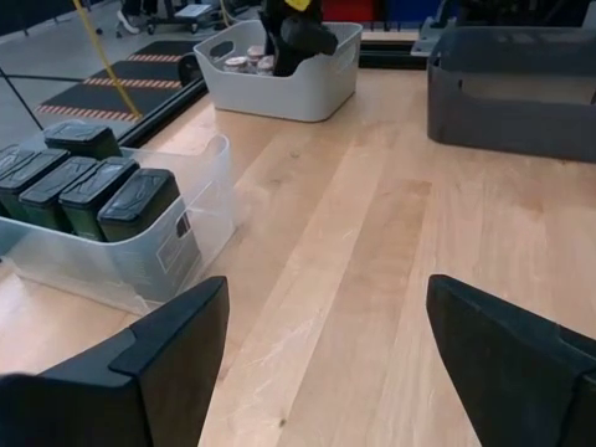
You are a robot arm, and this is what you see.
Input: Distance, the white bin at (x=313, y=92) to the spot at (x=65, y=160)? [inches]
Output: Just about 10.9 inches.
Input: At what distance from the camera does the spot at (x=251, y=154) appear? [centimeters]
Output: Close to 45.8 centimeters.
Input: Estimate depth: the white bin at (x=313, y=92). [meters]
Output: Maybe 0.470 meters.
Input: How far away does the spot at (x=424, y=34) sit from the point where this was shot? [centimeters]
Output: The depth is 65.3 centimeters.
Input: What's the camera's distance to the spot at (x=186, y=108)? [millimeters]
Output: It's about 574 millimeters away.
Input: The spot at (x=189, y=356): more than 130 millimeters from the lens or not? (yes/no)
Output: No.
